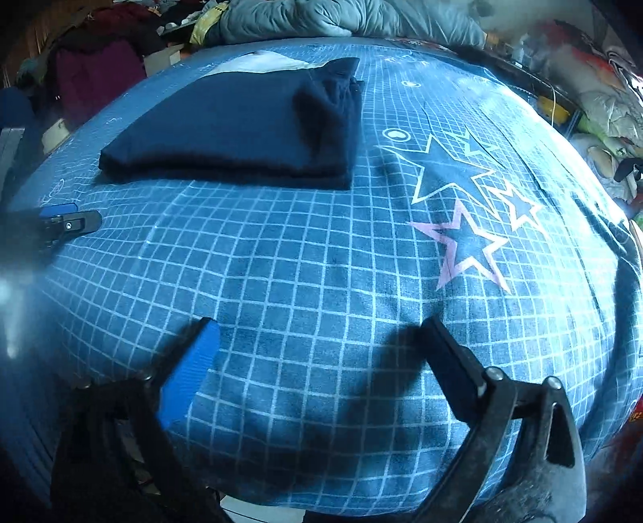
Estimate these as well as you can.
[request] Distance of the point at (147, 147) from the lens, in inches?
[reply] 7.4
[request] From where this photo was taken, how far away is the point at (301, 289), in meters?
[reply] 0.137
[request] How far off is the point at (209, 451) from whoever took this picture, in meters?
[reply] 0.089
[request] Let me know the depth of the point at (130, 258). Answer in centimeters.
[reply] 14.9
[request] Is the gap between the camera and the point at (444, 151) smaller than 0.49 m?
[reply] yes
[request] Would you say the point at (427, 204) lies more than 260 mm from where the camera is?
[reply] no
